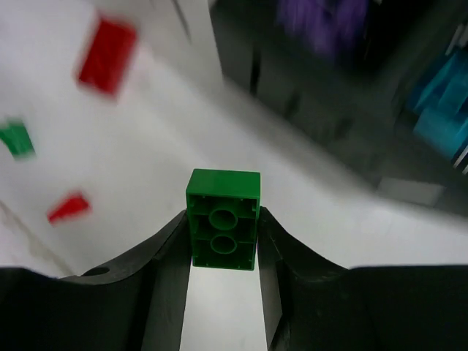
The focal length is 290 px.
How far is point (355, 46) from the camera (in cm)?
20.2
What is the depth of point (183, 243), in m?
0.118
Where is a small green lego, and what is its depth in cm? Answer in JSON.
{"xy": [223, 197], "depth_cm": 12.8}
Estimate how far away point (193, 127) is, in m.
0.278
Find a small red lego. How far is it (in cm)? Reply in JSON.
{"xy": [107, 58], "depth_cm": 25.8}
